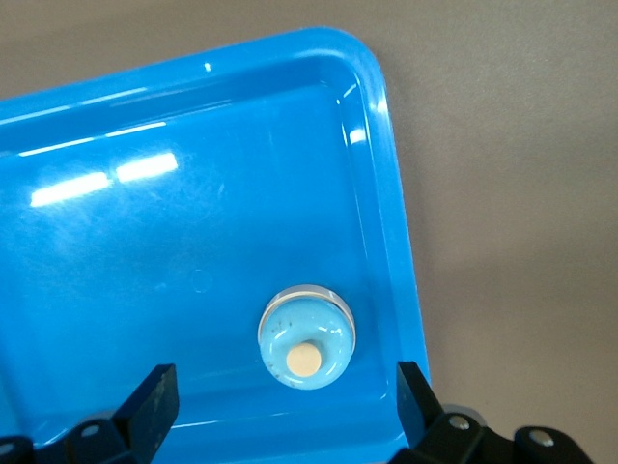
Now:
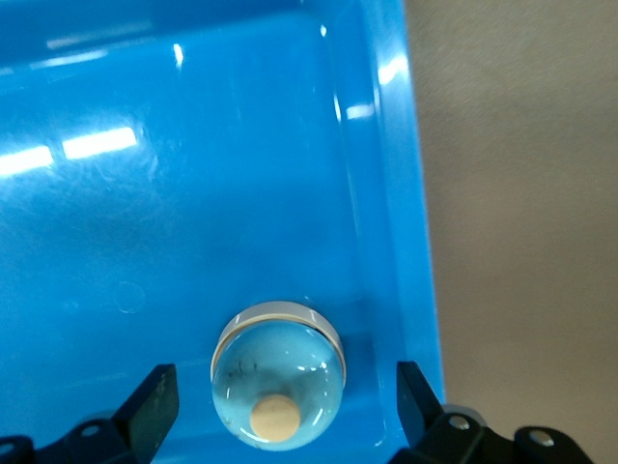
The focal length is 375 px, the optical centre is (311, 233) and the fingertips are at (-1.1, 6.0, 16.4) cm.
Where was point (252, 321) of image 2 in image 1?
[288, 297]
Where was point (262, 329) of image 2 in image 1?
[295, 302]
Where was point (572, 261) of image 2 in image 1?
[527, 256]
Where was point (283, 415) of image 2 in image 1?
[309, 356]
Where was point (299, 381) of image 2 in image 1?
[321, 335]
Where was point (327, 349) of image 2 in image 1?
[341, 317]
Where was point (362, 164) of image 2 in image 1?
[364, 184]
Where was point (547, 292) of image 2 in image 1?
[510, 280]
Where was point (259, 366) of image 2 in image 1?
[293, 325]
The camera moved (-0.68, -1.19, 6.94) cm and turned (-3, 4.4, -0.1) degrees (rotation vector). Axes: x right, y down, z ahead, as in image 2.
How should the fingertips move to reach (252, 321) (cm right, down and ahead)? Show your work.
Same point in image 1: (288, 297)
Lens distortion: small
With the camera's turn undone = (288, 297) rotated by (3, -4.4, 0.1) degrees = (259, 277)
Parallax in y = 277 - 321 = -44 px
Pixels from centre = 277 - 233 = 44 px
Depth = (focal length * move down - pixels from centre * move ahead) / parallax = (375 * (-1.19) - 44 * 6.94) / (-44) = (-446.25 - 305.36) / (-44) = -751.61 / (-44) = 17.1 cm
Right of the camera = (x - centre x) * depth / focal length = (252 - 311) * 17.1 / 375 = -2.7 cm
Down from the camera = (y - centre y) * depth / focal length = (321 - 233) * 17.1 / 375 = 4.0 cm
Offset = (right, down, depth) - fingertips = (-2.7, 4.0, 17.1) - (-1.1, 6.0, 16.4) = (-1.6, -2.0, 0.7) cm
If I closed now, would that point be between the fingertips? no
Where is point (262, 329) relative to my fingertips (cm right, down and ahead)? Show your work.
Same point in image 1: (295, 302)
Lens distortion: small
With the camera's turn undone = (295, 302) rotated by (3, -4.4, 0.1) degrees = (266, 282)
Parallax in y = 282 - 329 = -47 px
Pixels from centre = 282 - 233 = 49 px
Depth = (focal length * move down - pixels from centre * move ahead) / parallax = (375 * (-1.19) - 49 * 6.94) / (-47) = (-446.25 - 340.06) / (-47) = -786.31 / (-47) = 16.7 cm
Right of the camera = (x - centre x) * depth / focal length = (262 - 311) * 16.7 / 375 = -2.2 cm
Down from the camera = (y - centre y) * depth / focal length = (329 - 233) * 16.7 / 375 = 4.3 cm
Offset = (right, down, depth) - fingertips = (-2.2, 4.3, 16.7) - (-1.1, 6.0, 16.4) = (-1.1, -1.7, 0.3) cm
If I closed now, would that point be between the fingertips? maybe
